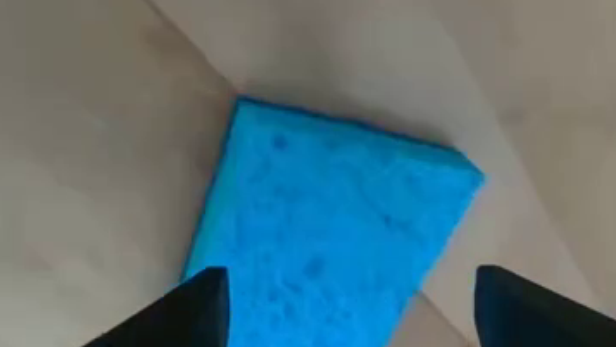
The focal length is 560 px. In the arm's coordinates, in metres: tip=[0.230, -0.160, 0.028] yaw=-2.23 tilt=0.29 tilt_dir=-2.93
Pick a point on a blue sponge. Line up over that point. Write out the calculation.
Blue sponge: at (339, 199)
Where the gripper would land: (323, 220)
Offset right in the picture ≈ 0.004 m
Offset up in the picture ≈ 0.005 m
Picture right, in the arm's axes = (cos(yaw), sin(yaw)) = (cos(-2.23), sin(-2.23)) = (-0.612, -0.790)
Picture up, in the arm's axes = (-sin(yaw), cos(yaw)) = (0.790, -0.612)
Move = offset right × picture right + offset up × picture up = 0.004 × (-0.612, -0.790) + 0.005 × (0.790, -0.612) = (0.002, -0.006) m
Target = tip + move = (0.230, -0.160) + (0.002, -0.006) = (0.232, -0.166) m
Distance to move = √(0.002² + (-0.006)²) = 0.006 m
Lined up before the move (within 0.02 m)? 0.006 < 0.02, so yes
